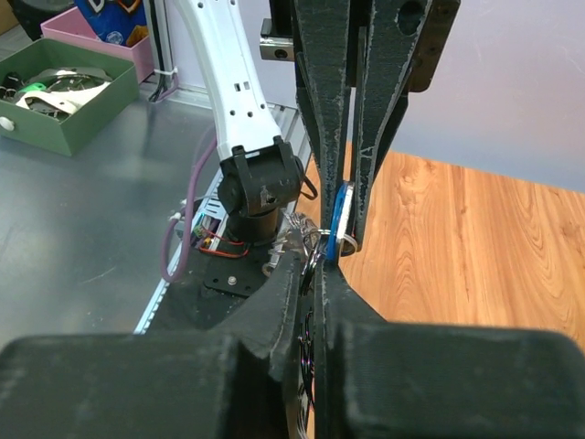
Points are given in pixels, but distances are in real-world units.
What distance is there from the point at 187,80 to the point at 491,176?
1.901ft

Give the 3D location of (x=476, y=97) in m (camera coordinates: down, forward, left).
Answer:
(-0.205, 0.643, -0.310)

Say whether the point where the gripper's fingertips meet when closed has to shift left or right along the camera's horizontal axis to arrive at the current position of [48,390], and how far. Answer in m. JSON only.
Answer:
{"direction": "left", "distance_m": 0.020}

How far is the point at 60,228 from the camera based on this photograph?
51.6 centimetres

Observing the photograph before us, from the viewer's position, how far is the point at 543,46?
567mm

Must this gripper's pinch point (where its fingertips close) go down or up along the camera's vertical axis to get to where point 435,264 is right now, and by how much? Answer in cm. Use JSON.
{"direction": "down", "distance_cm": 4.6}

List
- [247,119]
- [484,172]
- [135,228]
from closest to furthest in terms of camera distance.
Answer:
[247,119]
[135,228]
[484,172]

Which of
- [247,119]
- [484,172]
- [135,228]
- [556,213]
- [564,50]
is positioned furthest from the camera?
[484,172]

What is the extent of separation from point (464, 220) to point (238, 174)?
14.84 inches

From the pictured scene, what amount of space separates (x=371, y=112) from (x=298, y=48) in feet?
0.16

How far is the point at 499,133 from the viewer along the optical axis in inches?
26.70

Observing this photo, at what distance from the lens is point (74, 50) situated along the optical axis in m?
0.70

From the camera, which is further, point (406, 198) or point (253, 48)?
point (253, 48)

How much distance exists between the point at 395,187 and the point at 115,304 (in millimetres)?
437

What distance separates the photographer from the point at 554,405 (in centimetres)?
3.0

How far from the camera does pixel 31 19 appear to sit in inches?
55.50

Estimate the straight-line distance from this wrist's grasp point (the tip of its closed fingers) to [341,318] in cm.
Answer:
6.5

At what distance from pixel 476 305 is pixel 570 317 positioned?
0.425 ft

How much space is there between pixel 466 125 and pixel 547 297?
32.1cm

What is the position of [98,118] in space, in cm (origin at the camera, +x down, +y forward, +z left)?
(-16.1, 63.1, 30.8)

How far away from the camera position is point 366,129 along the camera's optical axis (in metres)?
0.13

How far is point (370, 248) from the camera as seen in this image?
0.55m

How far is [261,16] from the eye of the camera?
0.64 m

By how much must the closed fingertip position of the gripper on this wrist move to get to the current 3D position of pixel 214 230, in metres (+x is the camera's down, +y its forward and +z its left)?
(-0.003, 0.389, 0.106)

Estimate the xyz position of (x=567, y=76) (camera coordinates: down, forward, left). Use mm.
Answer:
(-223, 589, -429)

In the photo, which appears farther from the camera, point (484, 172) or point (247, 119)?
point (484, 172)

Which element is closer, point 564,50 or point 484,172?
point 564,50
